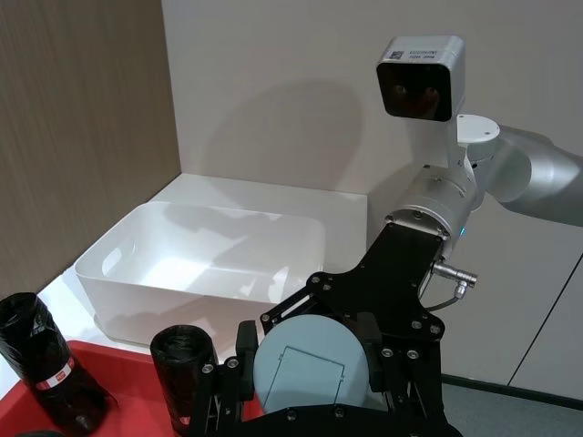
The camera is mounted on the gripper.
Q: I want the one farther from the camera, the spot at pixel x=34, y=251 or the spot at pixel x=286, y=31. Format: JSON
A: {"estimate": "spot at pixel x=286, y=31"}
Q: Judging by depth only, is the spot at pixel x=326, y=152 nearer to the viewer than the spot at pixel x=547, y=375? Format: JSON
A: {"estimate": true}
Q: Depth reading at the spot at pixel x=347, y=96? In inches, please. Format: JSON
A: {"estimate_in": 30.7}
